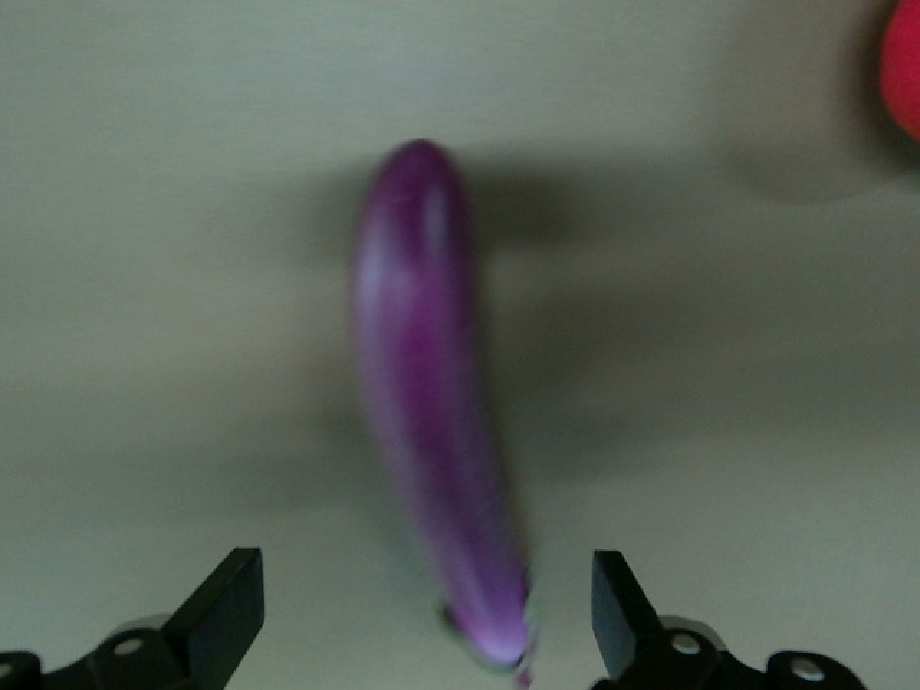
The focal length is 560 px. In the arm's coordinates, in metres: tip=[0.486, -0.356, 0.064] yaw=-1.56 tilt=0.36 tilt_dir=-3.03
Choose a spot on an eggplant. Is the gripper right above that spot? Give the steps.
Eggplant: at (433, 447)
Where the gripper would land: (430, 470)
Offset right in the image ~ 0.001 m
Offset up in the image ~ 0.010 m
Image right, in the arm's axes = (cos(yaw), sin(yaw)) = (cos(-1.56), sin(-1.56)) = (0.011, -1.000)
Image up, in the arm's axes = (-sin(yaw), cos(yaw)) = (1.000, 0.011)
Move = offset right * image right + offset up * image up = 0.001 * (0.011, -1.000) + 0.010 * (1.000, 0.011) = (0.010, -0.001) m
New position = tip + move = (0.486, -0.356) + (0.010, -0.001) = (0.496, -0.357) m
Distance to move = sqrt(0.010**2 + (-0.001)**2) = 0.010 m
Lined up (within 0.02 m)? 0.010 < 0.02, so yes
